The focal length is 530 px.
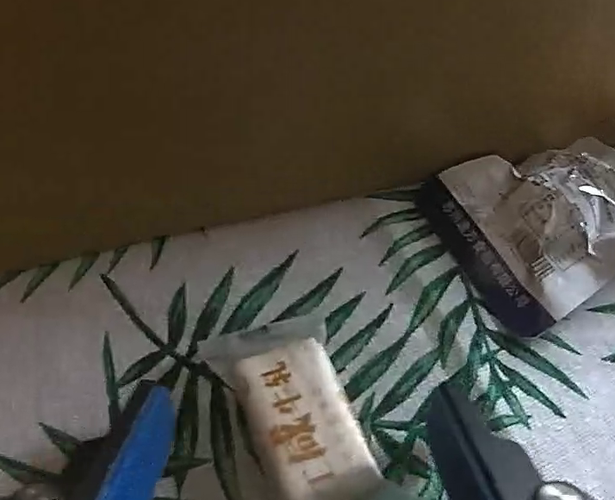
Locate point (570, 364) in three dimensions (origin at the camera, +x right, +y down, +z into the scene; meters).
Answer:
(0.075, 0.032, 0.135)

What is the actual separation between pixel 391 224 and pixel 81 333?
0.334ft

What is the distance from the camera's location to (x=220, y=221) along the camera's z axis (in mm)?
166

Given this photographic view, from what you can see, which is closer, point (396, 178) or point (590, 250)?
point (590, 250)

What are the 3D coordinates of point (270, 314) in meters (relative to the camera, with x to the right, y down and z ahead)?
(-0.010, 0.018, 0.146)

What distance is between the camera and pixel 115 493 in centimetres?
7.8

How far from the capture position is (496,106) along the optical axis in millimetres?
165

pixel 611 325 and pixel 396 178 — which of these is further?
pixel 396 178

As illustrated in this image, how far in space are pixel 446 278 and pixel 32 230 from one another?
0.125m

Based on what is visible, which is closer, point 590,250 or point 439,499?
point 439,499

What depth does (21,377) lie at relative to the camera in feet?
0.424

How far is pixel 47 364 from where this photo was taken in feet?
0.435

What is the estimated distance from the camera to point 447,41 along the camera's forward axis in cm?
13.9

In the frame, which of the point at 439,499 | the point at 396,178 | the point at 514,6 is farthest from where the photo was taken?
the point at 396,178

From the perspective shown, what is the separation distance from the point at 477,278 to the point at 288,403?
0.078m

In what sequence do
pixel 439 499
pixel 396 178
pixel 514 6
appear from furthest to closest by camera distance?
1. pixel 396 178
2. pixel 514 6
3. pixel 439 499

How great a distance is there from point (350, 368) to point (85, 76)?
99 millimetres

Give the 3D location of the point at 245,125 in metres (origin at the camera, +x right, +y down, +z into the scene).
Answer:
(-0.017, -0.034, 0.141)

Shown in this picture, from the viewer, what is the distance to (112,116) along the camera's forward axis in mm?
125

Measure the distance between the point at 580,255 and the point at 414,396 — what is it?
0.232 feet

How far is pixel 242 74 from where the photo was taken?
0.421 feet

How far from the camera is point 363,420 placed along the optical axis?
0.125 m

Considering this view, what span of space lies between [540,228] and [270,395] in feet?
0.324
